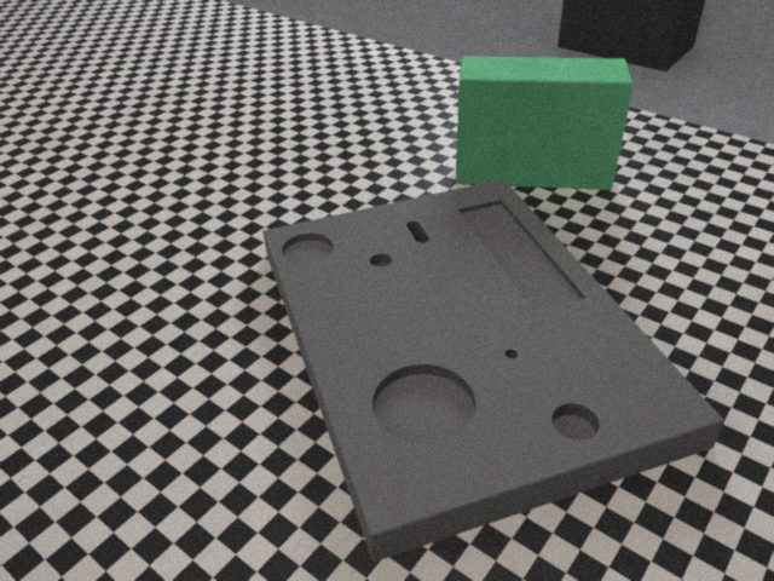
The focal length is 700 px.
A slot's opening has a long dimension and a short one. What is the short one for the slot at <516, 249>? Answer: About 25 mm.
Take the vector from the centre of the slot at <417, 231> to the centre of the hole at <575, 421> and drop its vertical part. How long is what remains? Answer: About 136 mm.
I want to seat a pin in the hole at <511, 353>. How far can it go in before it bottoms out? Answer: About 5 mm.
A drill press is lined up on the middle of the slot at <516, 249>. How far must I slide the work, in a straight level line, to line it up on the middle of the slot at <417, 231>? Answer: About 51 mm.
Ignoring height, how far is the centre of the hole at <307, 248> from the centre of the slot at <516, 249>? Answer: About 103 mm.
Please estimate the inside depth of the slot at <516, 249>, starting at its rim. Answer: About 3 mm.
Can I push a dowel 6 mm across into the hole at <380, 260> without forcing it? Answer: Yes.
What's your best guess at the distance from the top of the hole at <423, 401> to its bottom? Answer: About 6 mm.
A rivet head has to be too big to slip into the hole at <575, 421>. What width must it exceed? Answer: About 17 mm.
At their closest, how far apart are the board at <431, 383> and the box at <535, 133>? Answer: About 19 mm.
